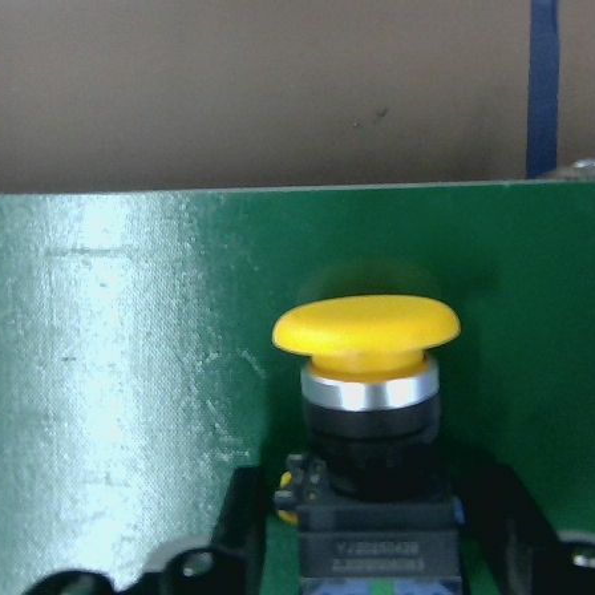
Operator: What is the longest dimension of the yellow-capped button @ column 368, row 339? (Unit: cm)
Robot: 4.0
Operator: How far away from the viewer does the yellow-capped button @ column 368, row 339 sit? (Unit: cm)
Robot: 12.5
